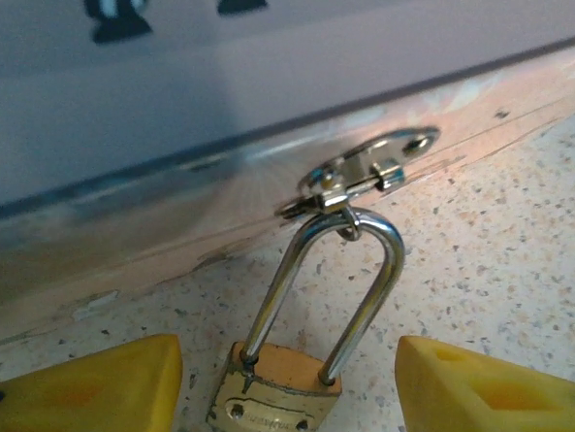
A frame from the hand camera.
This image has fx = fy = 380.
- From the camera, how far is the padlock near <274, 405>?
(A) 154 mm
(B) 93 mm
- (B)
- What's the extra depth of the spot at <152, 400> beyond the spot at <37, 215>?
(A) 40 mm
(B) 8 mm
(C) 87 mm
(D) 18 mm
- (A)
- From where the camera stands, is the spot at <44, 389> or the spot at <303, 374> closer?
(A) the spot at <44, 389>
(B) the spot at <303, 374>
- (A)
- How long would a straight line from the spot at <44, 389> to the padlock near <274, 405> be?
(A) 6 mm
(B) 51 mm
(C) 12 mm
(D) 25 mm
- (B)
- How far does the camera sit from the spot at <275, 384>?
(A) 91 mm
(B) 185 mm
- (A)
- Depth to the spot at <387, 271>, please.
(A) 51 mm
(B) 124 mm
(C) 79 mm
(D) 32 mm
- (C)
